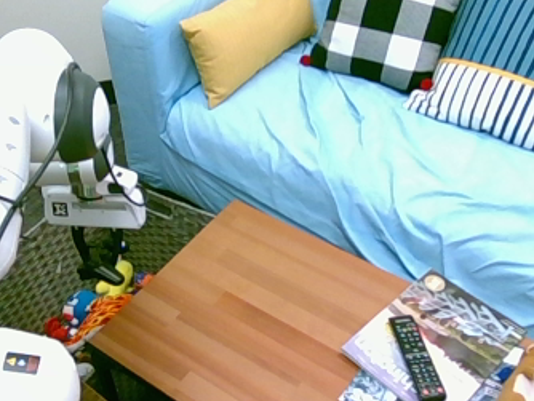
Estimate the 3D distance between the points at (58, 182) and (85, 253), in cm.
24.6
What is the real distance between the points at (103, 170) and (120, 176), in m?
0.13
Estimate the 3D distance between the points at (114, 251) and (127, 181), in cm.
16.5
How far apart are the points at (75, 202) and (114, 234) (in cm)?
9.8
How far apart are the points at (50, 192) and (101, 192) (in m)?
0.11
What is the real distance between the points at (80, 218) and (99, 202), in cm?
5.6
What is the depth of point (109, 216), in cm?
123.0
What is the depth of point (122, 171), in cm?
121.8
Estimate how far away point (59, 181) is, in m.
1.07
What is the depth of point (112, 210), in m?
1.22
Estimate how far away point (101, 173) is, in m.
1.07
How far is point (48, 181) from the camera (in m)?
1.07
